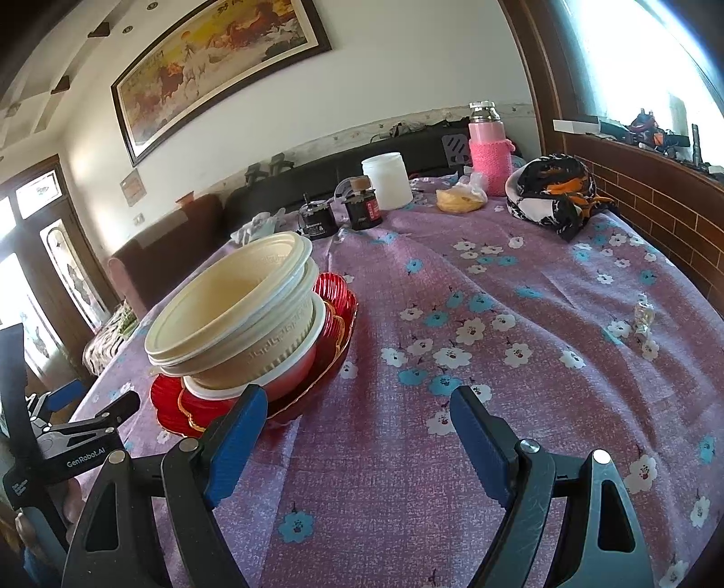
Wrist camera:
For this image, is the pink bottle at [489, 149] less than 8 inches away from the camera?
=> No.
i need the depth for the spot at pixel [137, 314]
Answer in a sentence.
=> The spot at pixel [137, 314] sits about 47.3 inches away.
quick q: the spot at pixel [468, 184] under 12 inches from the cam?
=> No.
Judging from the image, how far is the spot at pixel [137, 314] from the pink bottle at [489, 149]? Tell me briefly.
=> Best guess: 67.1 inches.
